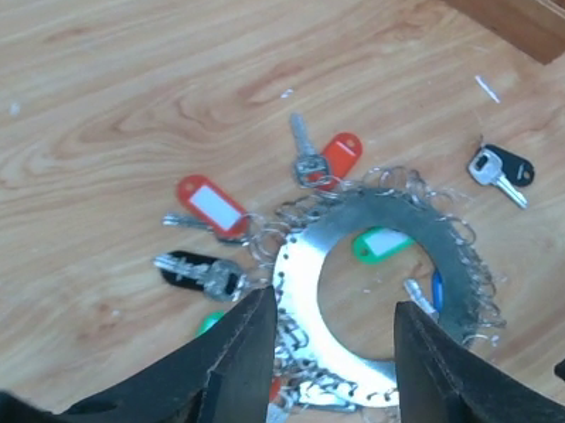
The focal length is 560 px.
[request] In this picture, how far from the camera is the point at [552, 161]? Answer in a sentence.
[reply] The camera is 16.0 inches from the point at [552, 161].
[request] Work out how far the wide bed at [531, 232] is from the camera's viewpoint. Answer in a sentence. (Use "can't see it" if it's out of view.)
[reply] can't see it
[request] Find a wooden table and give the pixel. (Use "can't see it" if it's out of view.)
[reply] [44, 64]
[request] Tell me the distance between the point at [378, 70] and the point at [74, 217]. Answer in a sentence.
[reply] The distance is about 8.9 inches.
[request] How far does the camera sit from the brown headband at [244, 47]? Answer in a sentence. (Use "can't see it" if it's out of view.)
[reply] can't see it
